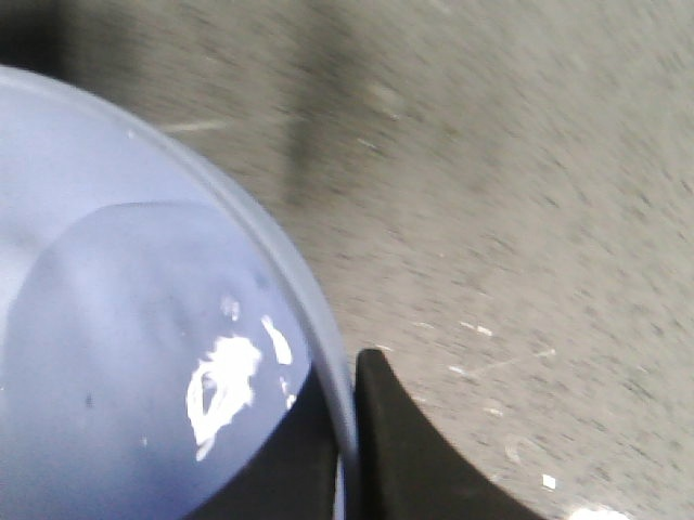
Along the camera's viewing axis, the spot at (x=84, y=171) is 127 mm out.
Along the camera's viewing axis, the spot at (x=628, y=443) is 217 mm out.
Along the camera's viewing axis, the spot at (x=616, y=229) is 219 mm out.
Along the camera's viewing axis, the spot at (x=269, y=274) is 141 mm out.
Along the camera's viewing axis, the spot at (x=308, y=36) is 243 mm out.
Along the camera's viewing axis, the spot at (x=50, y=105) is 108 mm out.
